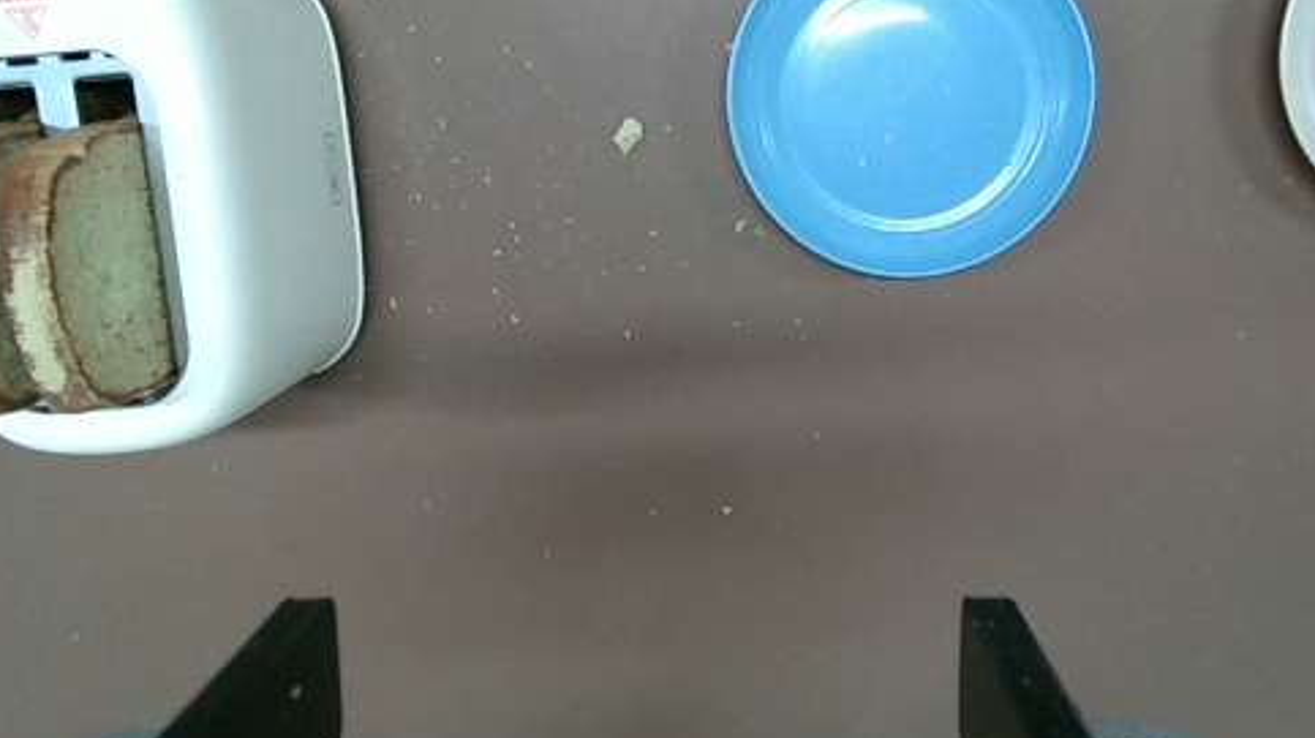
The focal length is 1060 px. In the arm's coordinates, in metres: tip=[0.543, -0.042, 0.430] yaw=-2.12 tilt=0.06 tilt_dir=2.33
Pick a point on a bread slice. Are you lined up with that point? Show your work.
Bread slice: pixel (77, 243)
Going straight down, the gripper lands at: (715, 216)
Gap right in the picture ≈ -0.231 m
Gap up in the picture ≈ 0.024 m, ignoring height (the point only appears below the landing spot because of the viewpoint)
Picture right, in the arm's axes = (cos(yaw), sin(yaw)) = (cos(-2.12), sin(-2.12)) = (-0.522, -0.853)
Picture up, in the arm's axes = (-sin(yaw), cos(yaw)) = (0.853, -0.522)
Move = gap right * picture right + gap up * picture up = -0.231 * (-0.522, -0.853) + 0.024 * (0.853, -0.522) = (0.141, 0.185) m
New position = tip + move = (0.543, -0.042) + (0.141, 0.185) = (0.684, 0.143) m
Length of the move = sqrt(0.141^2 + 0.185^2) = 0.233 m
Lined up (within 0.02 m)? 0.233 >= 0.02, so no
